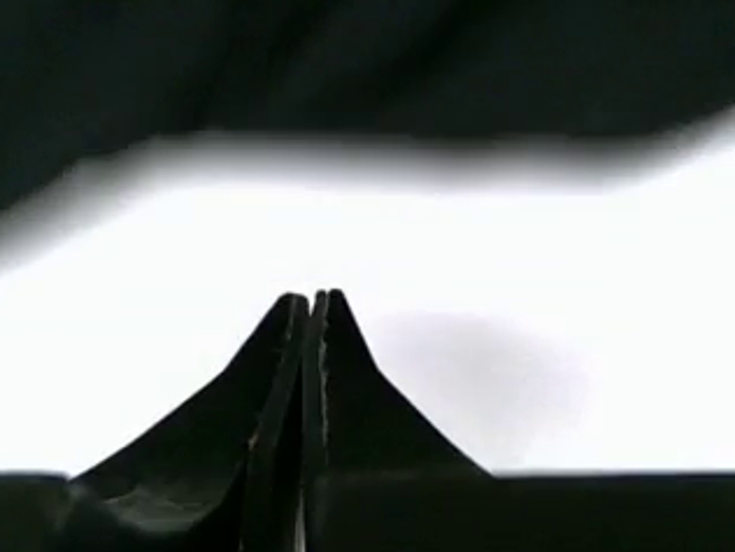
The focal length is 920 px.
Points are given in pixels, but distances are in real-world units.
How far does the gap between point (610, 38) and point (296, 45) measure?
74 mm

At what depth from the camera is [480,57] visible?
216 millimetres

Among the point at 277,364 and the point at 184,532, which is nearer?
the point at 184,532

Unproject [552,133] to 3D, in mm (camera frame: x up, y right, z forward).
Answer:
(36, 47, 234)

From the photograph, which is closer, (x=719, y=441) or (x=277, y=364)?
(x=277, y=364)

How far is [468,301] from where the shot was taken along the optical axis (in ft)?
0.827

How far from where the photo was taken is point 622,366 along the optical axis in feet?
0.802

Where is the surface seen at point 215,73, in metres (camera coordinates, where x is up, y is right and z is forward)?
(0.050, -0.038, 0.224)

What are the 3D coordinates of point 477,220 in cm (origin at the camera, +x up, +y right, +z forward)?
(1.5, 2.9, 24.6)

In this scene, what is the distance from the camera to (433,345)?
10.15 inches

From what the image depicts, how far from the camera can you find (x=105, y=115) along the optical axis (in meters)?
0.235

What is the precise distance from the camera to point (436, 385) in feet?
0.854

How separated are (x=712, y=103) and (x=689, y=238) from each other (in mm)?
36

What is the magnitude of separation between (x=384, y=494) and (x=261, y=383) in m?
0.070

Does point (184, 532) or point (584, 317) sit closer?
point (184, 532)

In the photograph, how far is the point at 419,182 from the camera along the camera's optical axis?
248 millimetres

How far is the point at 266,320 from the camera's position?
0.131 m

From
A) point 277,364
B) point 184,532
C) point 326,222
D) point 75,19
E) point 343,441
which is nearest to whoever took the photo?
point 184,532

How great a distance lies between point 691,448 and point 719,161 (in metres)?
0.075

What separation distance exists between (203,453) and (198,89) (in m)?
0.158

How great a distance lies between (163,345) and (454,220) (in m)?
0.099

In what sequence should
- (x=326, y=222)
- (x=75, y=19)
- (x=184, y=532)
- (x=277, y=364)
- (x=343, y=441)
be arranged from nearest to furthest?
(x=184, y=532) < (x=343, y=441) < (x=277, y=364) < (x=75, y=19) < (x=326, y=222)

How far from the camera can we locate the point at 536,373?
251 millimetres
